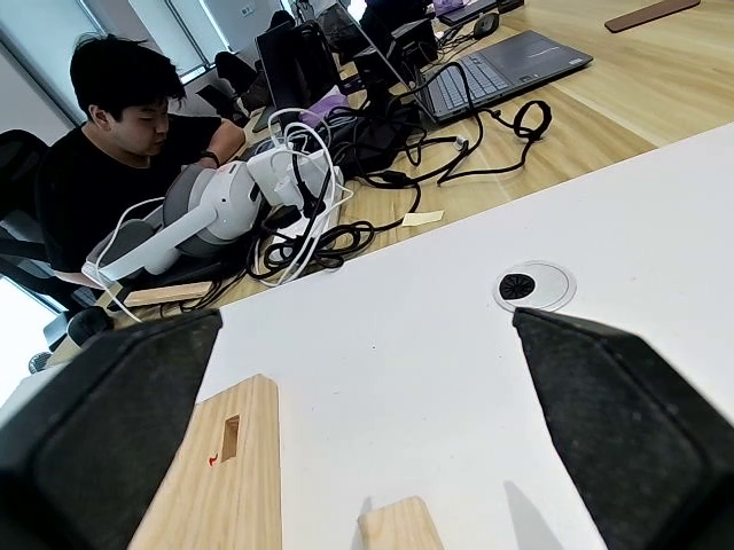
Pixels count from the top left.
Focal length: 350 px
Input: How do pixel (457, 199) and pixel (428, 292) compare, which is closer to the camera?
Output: pixel (428, 292)
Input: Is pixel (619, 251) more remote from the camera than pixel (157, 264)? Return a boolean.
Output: false
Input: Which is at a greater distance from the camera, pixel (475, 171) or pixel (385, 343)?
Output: pixel (475, 171)
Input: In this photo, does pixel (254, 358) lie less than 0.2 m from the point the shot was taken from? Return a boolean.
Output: false
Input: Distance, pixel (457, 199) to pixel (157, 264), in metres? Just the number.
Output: 0.452
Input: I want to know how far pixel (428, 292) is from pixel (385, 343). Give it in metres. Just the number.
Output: 0.063
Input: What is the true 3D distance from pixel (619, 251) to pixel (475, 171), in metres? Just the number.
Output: 0.208
